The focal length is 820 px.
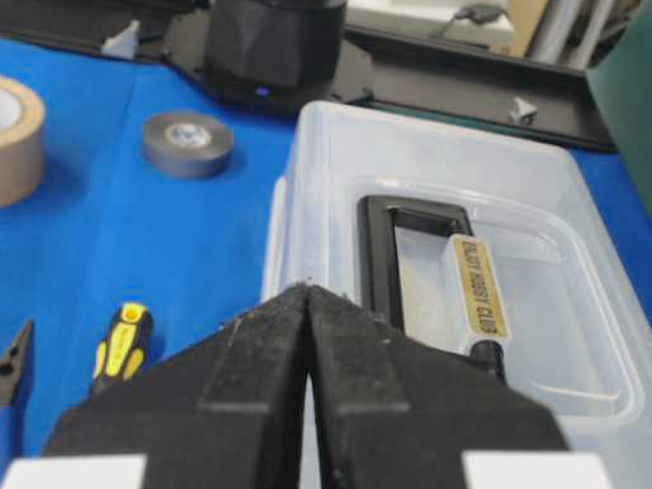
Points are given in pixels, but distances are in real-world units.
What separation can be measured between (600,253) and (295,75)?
0.343m

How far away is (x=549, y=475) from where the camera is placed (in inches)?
3.22

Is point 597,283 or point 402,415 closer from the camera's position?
point 402,415

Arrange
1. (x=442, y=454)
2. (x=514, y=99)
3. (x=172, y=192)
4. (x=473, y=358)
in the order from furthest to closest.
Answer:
(x=514, y=99) > (x=172, y=192) > (x=473, y=358) > (x=442, y=454)

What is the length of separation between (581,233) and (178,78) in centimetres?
39.0

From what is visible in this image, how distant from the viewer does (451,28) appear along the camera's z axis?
1120mm

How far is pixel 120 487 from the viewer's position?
0.080 m

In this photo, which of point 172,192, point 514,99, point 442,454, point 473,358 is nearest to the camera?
point 442,454

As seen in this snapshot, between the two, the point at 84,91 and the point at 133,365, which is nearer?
the point at 133,365

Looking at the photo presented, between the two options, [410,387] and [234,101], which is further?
[234,101]

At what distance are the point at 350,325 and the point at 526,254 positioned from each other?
1.143 feet

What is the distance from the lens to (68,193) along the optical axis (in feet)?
1.819

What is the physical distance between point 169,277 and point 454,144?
19.3 centimetres

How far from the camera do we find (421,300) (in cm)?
40.8

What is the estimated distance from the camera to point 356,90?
2.399 feet

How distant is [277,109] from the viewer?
0.686 metres

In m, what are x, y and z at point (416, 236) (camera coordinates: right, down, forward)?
(0.048, -0.004, 0.443)

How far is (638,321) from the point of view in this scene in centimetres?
40.7

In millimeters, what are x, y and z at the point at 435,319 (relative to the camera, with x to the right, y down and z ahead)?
(53, 36, 400)

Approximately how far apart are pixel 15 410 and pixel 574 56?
2.655m

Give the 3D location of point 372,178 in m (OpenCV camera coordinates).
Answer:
(0.026, -0.037, 0.470)

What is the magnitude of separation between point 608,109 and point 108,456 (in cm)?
74.8

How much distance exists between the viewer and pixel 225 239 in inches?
21.53
